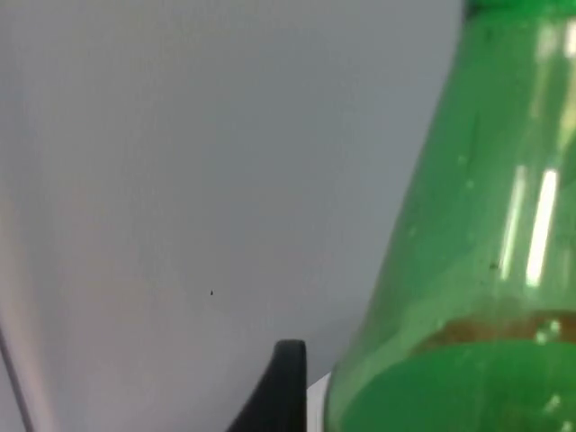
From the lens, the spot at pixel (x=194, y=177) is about 11.4 inches away.
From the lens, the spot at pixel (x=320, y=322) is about 15.9 inches away.
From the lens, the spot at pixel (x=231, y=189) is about 12.2 inches away.
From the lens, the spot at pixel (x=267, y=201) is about 13.1 inches away.
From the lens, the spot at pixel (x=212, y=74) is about 11.1 inches away.
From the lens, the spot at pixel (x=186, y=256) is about 11.7 inches away.
